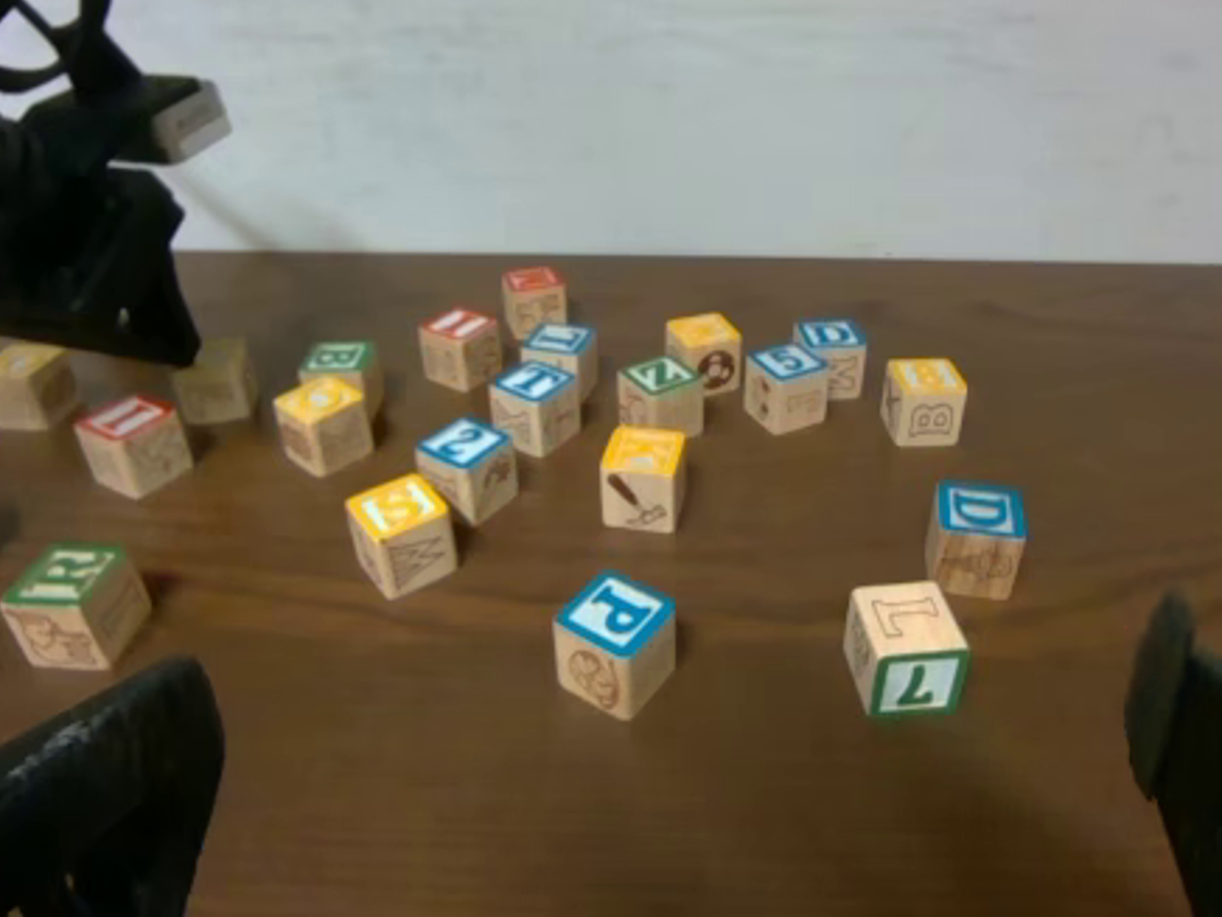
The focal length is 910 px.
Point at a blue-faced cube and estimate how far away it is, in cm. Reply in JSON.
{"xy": [615, 623], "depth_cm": 28.8}
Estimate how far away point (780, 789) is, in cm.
27.1
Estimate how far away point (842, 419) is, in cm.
44.4
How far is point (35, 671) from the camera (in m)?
0.311
